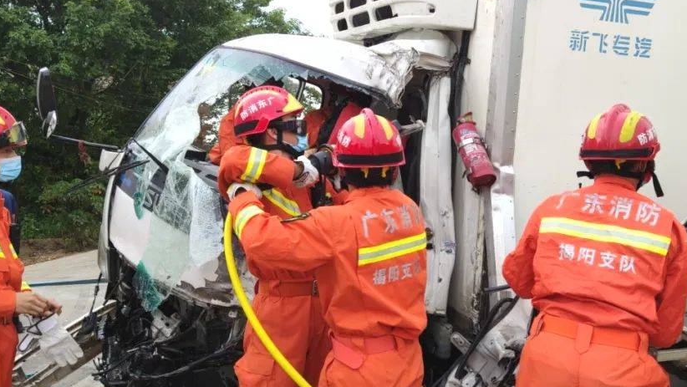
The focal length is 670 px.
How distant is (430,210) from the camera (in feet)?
11.5

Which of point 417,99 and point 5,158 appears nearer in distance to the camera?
point 5,158

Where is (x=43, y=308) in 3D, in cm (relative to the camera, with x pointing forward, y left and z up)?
(321, 138, -53)

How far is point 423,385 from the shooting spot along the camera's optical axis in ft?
12.1

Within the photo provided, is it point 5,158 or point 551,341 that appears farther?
point 5,158

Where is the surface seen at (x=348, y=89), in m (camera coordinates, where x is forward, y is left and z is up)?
(3.85, -0.03, 0.59)

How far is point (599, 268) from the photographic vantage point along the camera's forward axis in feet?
8.13

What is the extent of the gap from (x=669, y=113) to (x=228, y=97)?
7.85 feet

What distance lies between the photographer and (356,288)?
2.62m

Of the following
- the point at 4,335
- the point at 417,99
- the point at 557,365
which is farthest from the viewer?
the point at 417,99

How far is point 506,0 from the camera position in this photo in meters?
3.25

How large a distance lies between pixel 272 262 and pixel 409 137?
1.51m

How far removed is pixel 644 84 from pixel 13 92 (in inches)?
482

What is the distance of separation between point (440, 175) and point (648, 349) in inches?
51.7

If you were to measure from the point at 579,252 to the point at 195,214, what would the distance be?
5.85 ft

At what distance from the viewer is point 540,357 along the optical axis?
8.23 ft

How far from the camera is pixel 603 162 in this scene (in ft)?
8.72

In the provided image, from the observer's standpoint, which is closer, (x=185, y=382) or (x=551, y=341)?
(x=551, y=341)

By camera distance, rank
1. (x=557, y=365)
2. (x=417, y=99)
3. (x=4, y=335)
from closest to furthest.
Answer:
(x=557, y=365) → (x=4, y=335) → (x=417, y=99)

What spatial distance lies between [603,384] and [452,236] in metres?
1.31

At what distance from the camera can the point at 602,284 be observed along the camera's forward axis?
2441 mm

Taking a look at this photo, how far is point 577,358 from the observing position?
7.91 ft

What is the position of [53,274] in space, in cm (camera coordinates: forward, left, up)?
(1068, 446, -125)
